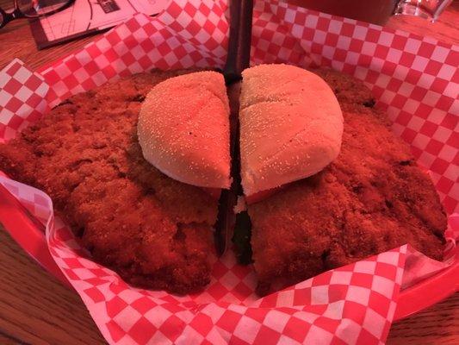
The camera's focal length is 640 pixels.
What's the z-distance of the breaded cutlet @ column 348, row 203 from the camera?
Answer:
45.4 centimeters
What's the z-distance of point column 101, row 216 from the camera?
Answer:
45.0 centimeters
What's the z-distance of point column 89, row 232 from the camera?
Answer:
44.9 centimeters
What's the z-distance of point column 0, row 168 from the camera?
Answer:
47.2 centimeters
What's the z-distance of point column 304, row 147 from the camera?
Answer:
43.9 centimeters
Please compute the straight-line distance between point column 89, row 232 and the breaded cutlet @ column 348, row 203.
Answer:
18.5 centimeters
